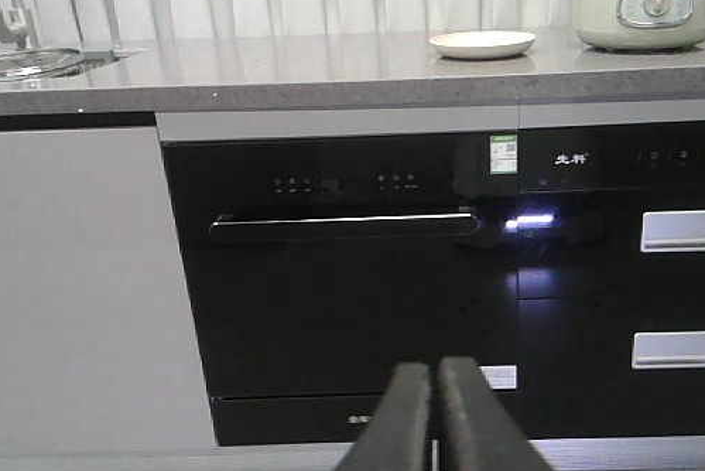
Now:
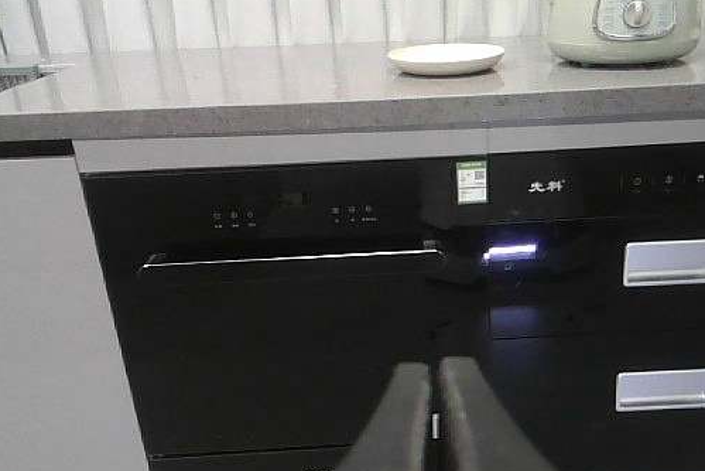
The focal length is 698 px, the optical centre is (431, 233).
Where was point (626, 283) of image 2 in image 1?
[643, 249]
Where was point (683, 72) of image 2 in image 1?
[699, 57]
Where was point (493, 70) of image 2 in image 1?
[524, 54]
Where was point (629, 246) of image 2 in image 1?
[646, 215]
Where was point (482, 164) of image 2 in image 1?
[513, 138]
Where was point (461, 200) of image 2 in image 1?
[493, 170]
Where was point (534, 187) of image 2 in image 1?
[560, 159]
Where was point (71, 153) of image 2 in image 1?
[153, 124]
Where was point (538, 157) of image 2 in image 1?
[564, 132]
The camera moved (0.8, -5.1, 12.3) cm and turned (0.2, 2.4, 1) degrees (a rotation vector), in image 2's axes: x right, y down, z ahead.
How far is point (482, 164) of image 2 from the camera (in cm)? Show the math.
Same point in image 1: (513, 138)
Lens distortion: small
Without the rotation = (513, 138) rotated by (-0.2, -2.4, -1) degrees = (482, 140)
Shift in y = 140 - 164 = -24 px
Pixels from centre = 140 - 233 = -93 px
Depth = (focal length * move down - pixels from centre * move ahead) / shift = (698 * (-5.1) - (-93) * 12.3) / (-24) = (-3559.8 - (-1143.9)) / (-24) = -2415.9 / (-24) = 100.7 cm
